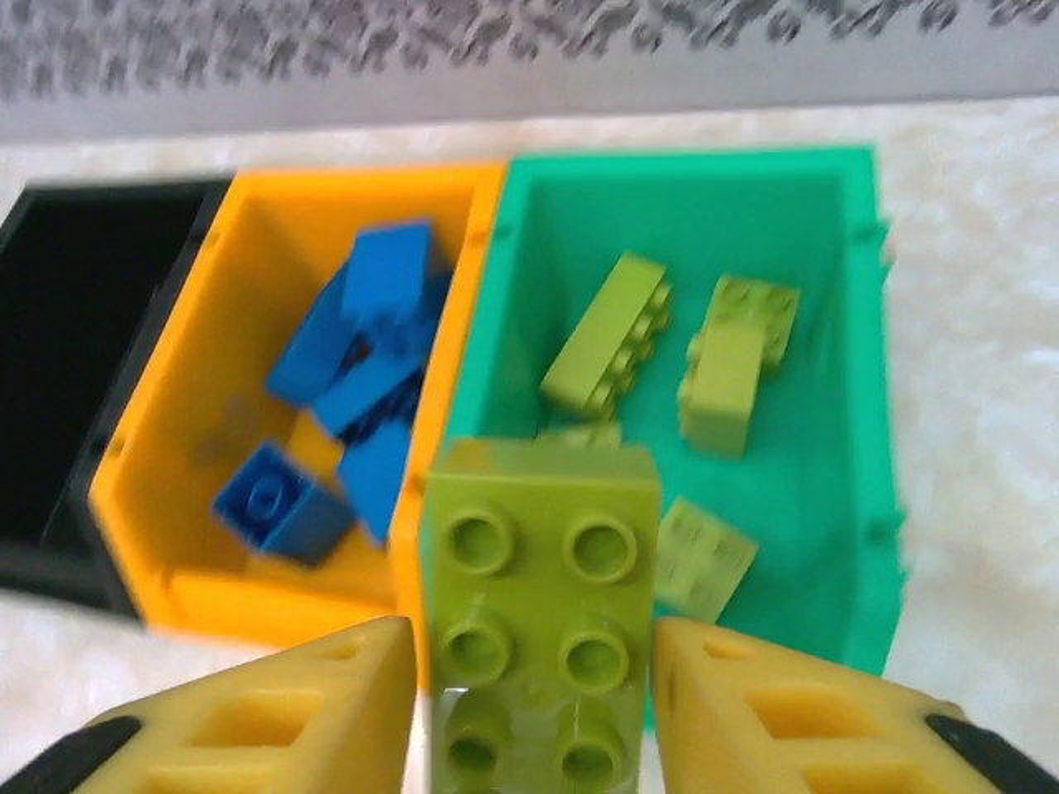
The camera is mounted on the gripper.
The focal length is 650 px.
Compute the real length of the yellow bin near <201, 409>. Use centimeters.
~17.7 centimetres
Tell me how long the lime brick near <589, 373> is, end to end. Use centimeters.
~6.6 centimetres
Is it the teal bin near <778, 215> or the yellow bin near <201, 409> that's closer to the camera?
the teal bin
